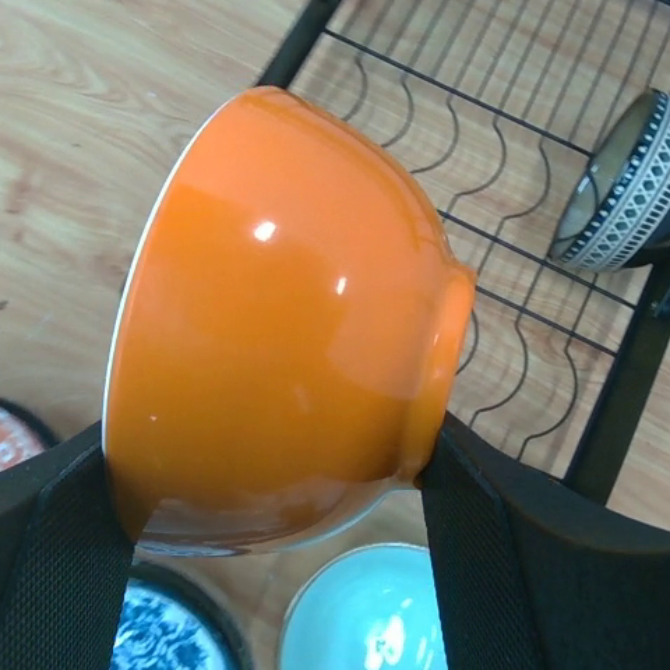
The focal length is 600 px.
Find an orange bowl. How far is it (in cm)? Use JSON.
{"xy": [299, 296], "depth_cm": 10.2}
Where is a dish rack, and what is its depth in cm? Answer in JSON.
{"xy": [485, 84], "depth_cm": 44.7}
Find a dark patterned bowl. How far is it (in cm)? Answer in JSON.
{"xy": [645, 194], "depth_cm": 31.8}
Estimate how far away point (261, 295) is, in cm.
10.0
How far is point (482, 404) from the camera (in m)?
0.393
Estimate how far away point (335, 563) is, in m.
0.319
